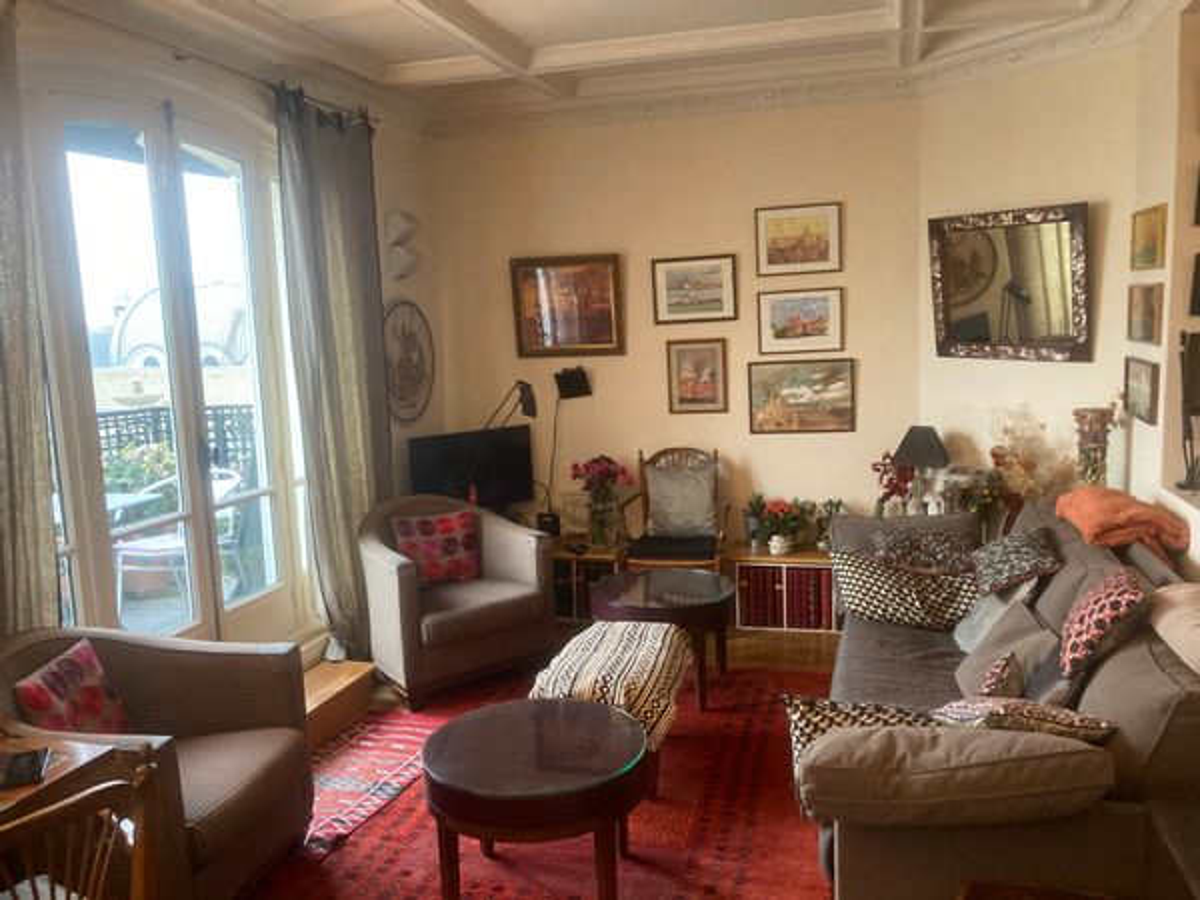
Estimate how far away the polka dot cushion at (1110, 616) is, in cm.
291.3
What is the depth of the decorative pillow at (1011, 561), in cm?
371.2
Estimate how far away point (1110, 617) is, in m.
2.848
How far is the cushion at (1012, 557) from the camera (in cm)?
371.2
